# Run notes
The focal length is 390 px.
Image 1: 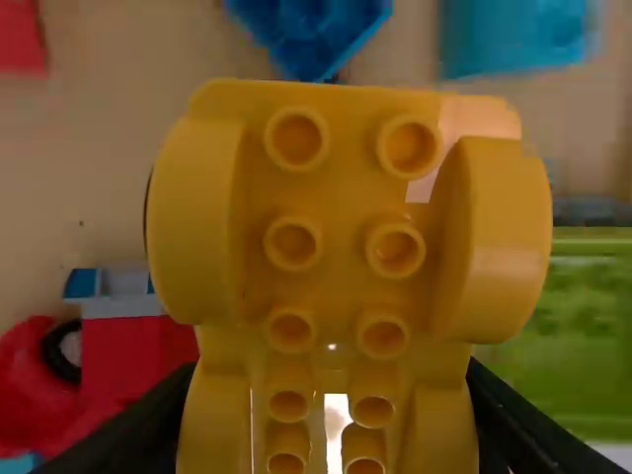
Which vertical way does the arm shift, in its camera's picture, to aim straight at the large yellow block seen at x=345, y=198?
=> up
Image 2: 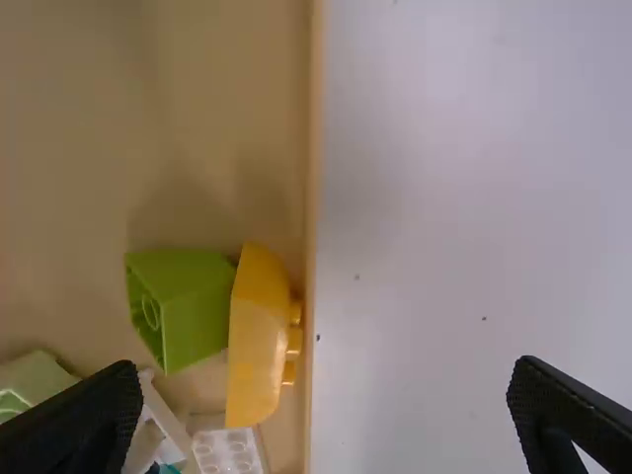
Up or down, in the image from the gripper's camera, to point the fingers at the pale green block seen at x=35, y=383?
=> down
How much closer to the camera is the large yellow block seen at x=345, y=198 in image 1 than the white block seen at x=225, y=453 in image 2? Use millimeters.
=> 129 millimeters
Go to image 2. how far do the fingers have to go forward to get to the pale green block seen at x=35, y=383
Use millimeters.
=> about 38 millimeters
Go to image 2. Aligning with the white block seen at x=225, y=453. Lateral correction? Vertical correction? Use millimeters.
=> left by 50 millimeters, down by 108 millimeters
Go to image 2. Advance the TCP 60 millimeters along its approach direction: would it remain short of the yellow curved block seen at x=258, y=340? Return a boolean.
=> false
